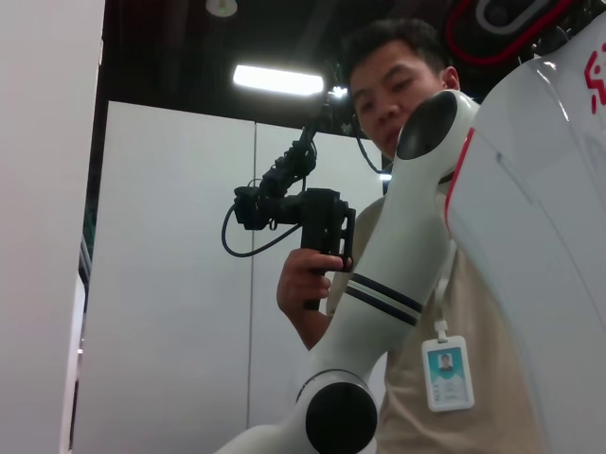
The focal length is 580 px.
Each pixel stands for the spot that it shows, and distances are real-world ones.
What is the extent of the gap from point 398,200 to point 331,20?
304.4 centimetres

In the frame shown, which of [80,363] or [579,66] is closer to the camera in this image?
[579,66]

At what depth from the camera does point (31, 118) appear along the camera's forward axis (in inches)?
32.98

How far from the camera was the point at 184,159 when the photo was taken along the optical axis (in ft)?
4.44

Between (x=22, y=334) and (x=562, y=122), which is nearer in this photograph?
(x=562, y=122)

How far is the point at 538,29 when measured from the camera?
29.5 cm

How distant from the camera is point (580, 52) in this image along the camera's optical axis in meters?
0.28

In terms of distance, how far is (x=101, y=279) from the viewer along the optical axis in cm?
119.5

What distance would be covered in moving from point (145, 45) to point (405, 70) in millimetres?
2779

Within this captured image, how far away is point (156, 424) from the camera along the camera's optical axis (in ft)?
3.69

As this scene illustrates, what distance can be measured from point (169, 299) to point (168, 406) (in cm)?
21.6

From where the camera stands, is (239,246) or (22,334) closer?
(22,334)

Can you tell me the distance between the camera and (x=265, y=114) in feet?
11.34

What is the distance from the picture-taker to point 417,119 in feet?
1.57

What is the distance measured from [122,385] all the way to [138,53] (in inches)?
101.81

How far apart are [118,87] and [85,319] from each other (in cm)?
257.5

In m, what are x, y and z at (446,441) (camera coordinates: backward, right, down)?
(-0.690, 0.177, 0.252)

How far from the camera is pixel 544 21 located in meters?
0.29

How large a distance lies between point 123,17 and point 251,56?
783 mm

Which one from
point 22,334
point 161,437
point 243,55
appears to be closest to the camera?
point 22,334

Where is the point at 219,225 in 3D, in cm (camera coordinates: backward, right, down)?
(-131.8, -17.7, -0.9)

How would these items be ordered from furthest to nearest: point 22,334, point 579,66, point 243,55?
point 243,55 → point 22,334 → point 579,66

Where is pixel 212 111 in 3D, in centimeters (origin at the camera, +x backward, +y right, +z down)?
(-351.9, -51.1, -72.3)
